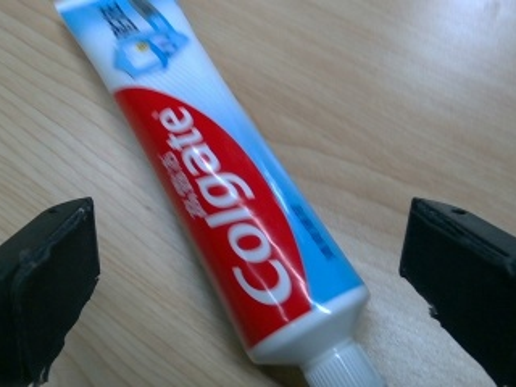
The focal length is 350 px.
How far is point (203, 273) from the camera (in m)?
0.126
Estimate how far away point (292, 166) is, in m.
0.144
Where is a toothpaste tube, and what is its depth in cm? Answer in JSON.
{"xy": [294, 294], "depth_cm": 8.9}
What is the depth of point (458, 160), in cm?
14.2
